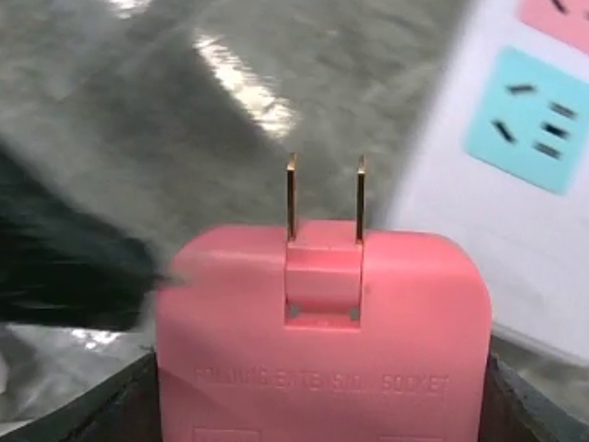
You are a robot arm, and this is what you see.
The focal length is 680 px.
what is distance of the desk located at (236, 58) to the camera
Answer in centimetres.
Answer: roughly 22.8 cm
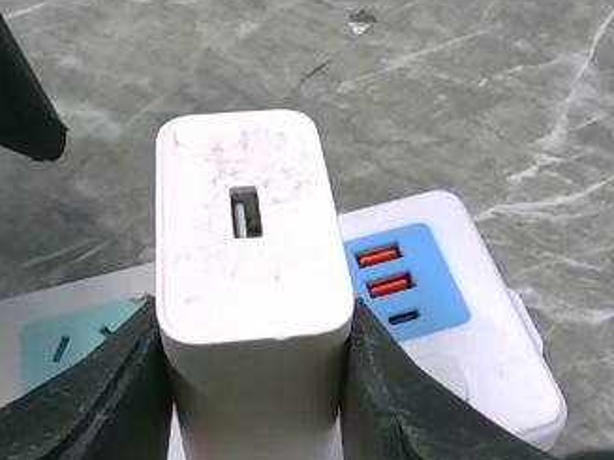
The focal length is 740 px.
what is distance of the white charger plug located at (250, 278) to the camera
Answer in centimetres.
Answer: roughly 12.0 cm
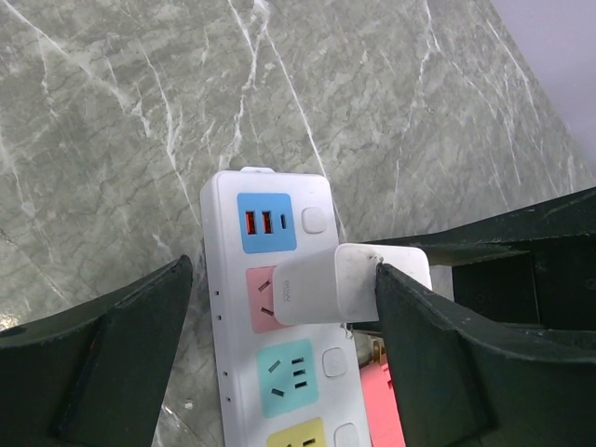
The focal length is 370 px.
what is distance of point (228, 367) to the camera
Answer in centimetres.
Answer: roughly 18.2 cm
